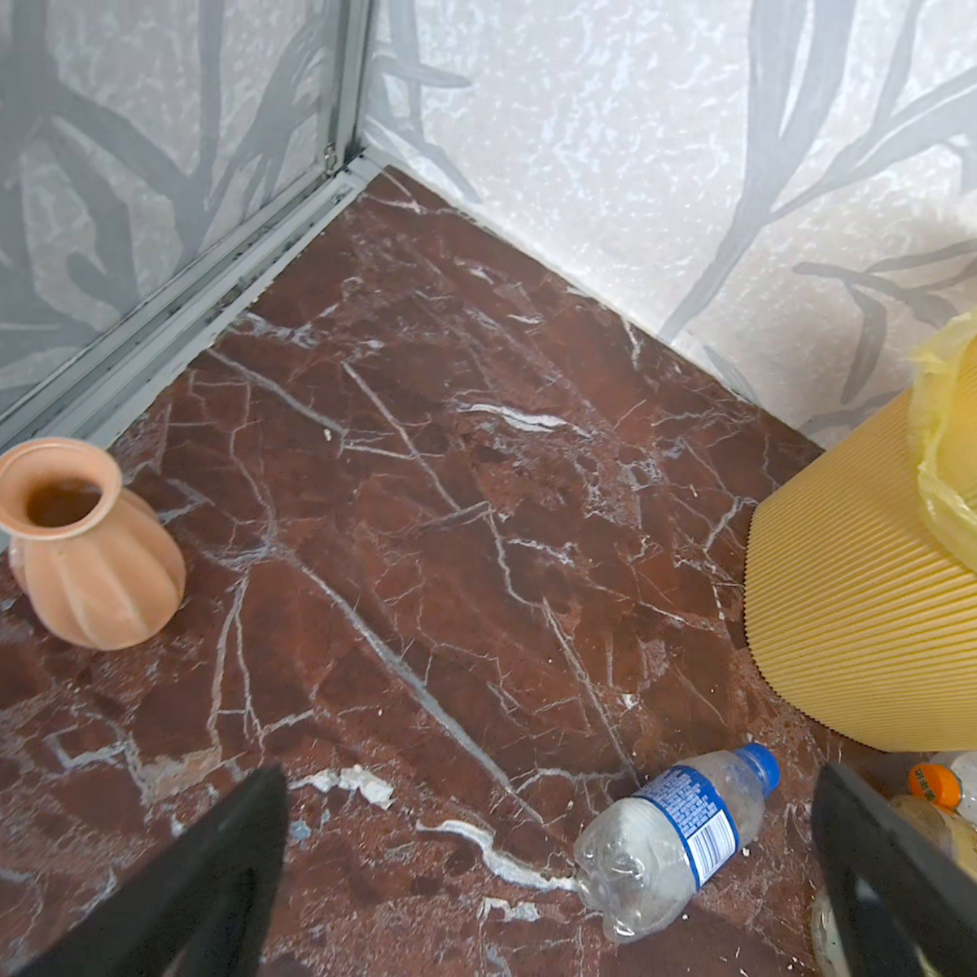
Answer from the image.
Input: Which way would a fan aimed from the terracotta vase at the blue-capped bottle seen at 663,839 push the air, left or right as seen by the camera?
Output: right
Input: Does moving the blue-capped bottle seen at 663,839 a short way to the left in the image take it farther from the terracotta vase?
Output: no
